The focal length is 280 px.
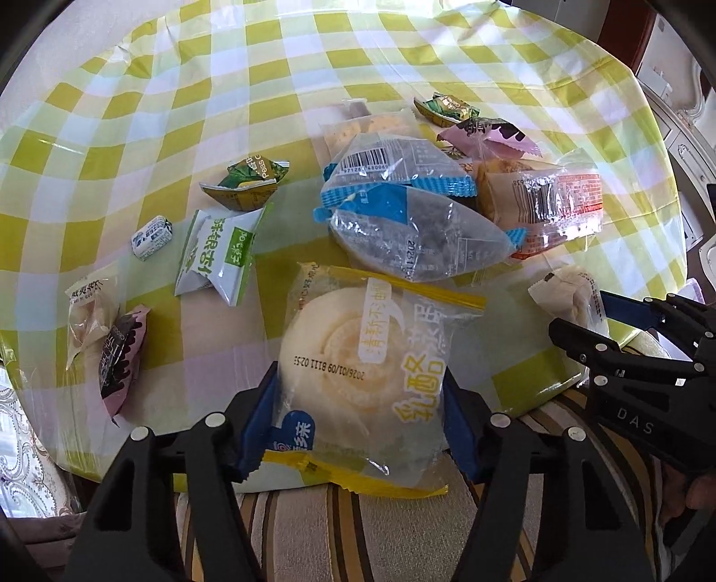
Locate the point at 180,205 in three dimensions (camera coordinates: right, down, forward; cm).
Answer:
(-14.8, -7.6, 18.4)

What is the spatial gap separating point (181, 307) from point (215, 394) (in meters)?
0.06

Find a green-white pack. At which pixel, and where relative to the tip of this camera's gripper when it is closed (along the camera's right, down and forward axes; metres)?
(215, 250), offset (-0.076, -0.060, -0.001)

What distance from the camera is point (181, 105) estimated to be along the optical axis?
24.2 centimetres

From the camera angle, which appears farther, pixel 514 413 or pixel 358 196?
pixel 514 413

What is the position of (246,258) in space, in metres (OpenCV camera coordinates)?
(-0.059, -0.020, 0.134)

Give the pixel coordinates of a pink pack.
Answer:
[120,358]

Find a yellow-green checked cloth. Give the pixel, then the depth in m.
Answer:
(223, 90), 0.256 m

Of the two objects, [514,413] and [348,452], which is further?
[514,413]

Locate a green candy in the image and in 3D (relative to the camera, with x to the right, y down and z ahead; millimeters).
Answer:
(246, 183), at (-71, -72, 153)

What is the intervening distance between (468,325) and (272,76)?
374 mm

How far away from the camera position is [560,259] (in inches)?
6.62

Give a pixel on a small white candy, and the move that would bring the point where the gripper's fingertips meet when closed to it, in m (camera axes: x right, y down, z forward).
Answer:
[151, 230], offset (-0.153, -0.084, 0.026)

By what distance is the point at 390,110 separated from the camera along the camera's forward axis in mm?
234

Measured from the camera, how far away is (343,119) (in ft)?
0.73

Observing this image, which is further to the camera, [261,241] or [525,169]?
[261,241]

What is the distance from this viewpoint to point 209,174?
0.646ft

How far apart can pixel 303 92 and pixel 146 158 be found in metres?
0.20

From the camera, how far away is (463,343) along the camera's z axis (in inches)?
5.69

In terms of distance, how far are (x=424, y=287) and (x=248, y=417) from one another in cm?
8.6

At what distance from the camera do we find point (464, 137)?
0.15m

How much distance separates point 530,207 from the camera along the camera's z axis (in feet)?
0.39
